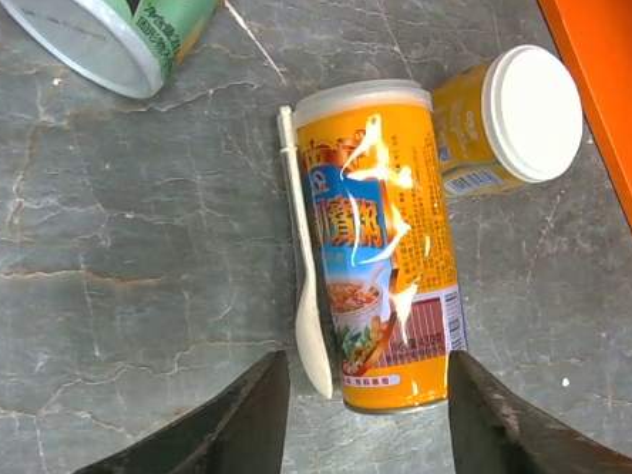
Determine whether the yellow white-lidded can at pixel (506, 118) is within 10cm of the end-effector fingertips. (Y/N) N
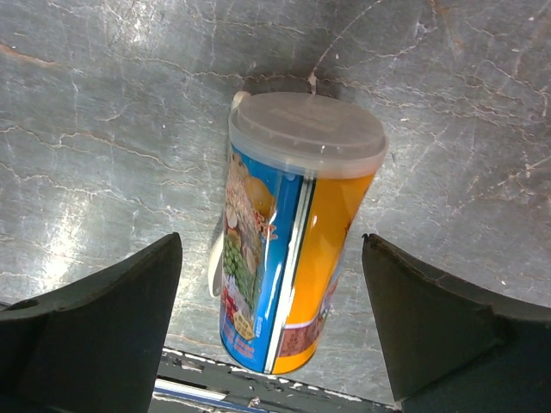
Determine whether the can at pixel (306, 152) is within 10cm of the end-effector fingertips. (Y/N) Y
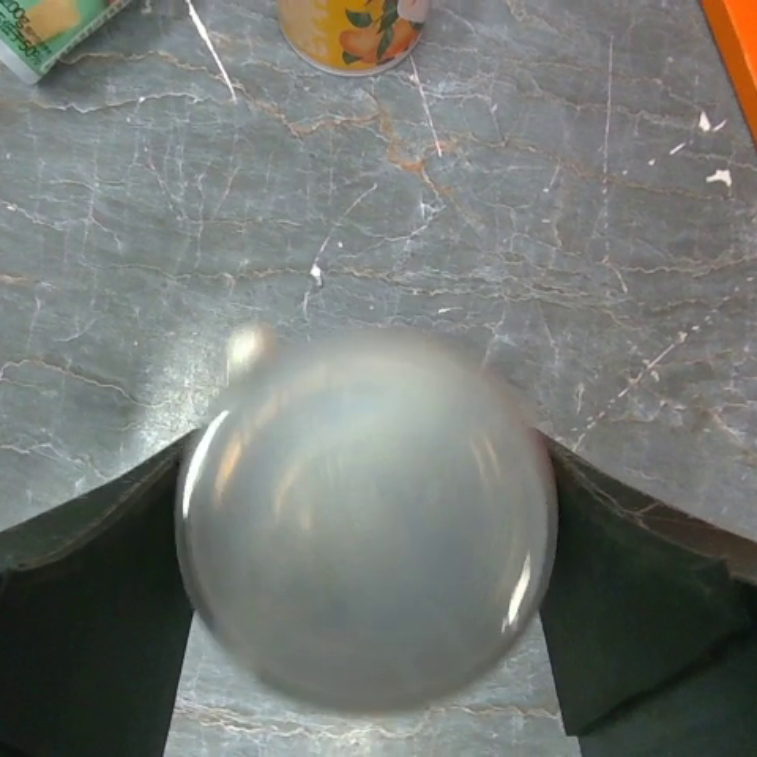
Determine whether the can at pixel (349, 38) is within 40cm of the end-effector fingertips. (Y/N) Y
